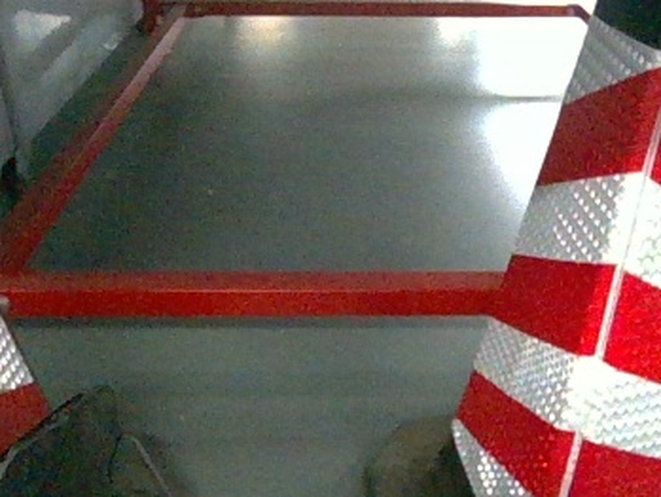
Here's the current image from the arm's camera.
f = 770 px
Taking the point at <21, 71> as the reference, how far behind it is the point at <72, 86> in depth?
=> 24.6 centimetres
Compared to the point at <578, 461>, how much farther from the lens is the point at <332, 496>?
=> 25.1 centimetres
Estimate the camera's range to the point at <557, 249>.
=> 52.7 centimetres
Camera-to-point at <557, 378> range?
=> 52.5 centimetres
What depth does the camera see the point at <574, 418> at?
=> 51.4 centimetres
